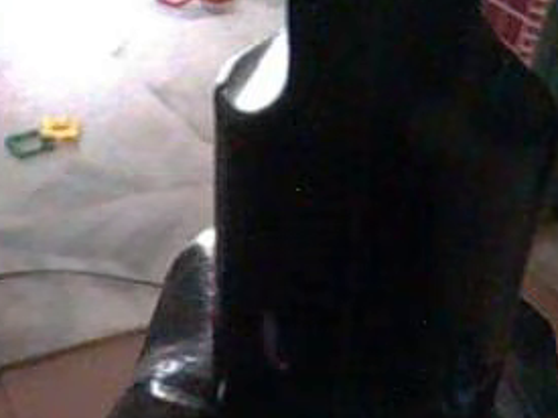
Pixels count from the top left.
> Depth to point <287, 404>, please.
6.3 cm
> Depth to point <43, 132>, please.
157.0 cm
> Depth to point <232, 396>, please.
6.7 cm
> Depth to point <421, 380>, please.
6.1 cm
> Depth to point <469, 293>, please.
5.9 cm
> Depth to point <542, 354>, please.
7.7 cm
